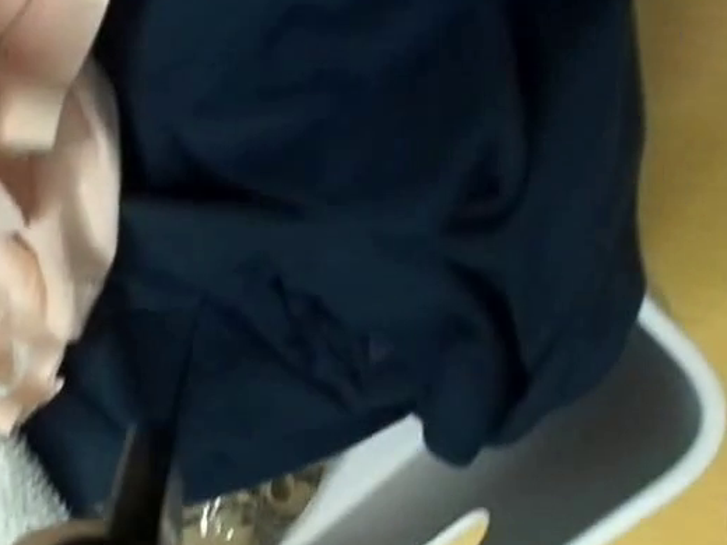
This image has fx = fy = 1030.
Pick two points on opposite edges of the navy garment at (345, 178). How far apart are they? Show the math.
True span ≈ 14.2 cm
Opposite edges: (125, 178), (635, 178)
Span in pixels = 635 − 125 = 510 px
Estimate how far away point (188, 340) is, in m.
0.337
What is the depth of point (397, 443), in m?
0.457
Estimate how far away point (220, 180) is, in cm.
28.3
